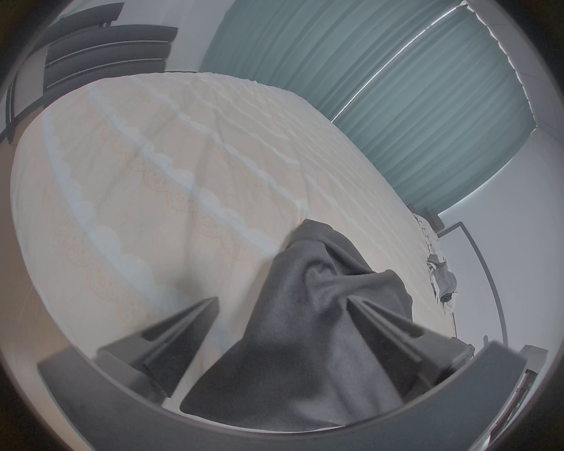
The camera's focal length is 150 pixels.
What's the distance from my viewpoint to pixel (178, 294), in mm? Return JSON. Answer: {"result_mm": 75}
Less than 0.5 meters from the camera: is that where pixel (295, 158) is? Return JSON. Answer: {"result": true}
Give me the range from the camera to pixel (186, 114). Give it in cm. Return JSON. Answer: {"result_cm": 14.7}
